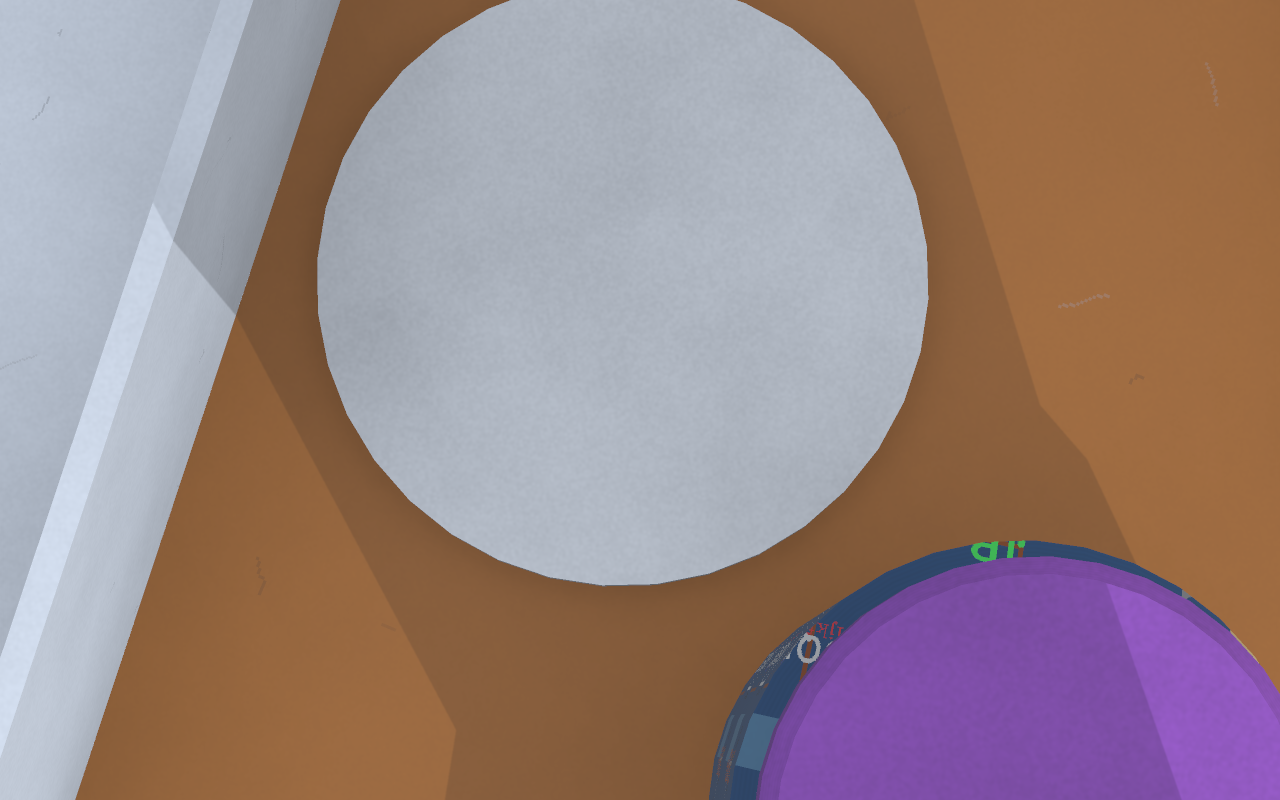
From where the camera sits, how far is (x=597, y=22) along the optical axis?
54.2cm

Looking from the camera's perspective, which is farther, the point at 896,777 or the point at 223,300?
the point at 223,300

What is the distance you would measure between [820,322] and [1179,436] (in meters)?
0.057

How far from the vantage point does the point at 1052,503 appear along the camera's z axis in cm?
53.9

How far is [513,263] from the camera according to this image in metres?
0.539

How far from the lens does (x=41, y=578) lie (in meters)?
0.464

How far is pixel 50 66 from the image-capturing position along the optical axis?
0.543m

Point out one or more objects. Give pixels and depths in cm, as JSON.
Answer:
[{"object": "coaster", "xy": [622, 285], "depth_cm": 53.8}]

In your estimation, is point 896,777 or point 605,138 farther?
point 605,138

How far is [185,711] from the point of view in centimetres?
53.7

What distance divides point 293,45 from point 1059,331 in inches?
4.86

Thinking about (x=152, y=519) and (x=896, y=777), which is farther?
(x=152, y=519)

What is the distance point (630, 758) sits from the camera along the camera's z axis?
0.536 m

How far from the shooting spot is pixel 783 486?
0.536 meters

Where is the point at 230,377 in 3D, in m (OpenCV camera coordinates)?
(-0.062, -0.003, 0.541)

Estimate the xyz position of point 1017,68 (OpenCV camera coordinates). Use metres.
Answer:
(0.058, -0.051, 0.545)

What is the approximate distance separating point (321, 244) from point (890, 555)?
98mm

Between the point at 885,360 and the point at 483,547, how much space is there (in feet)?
0.218
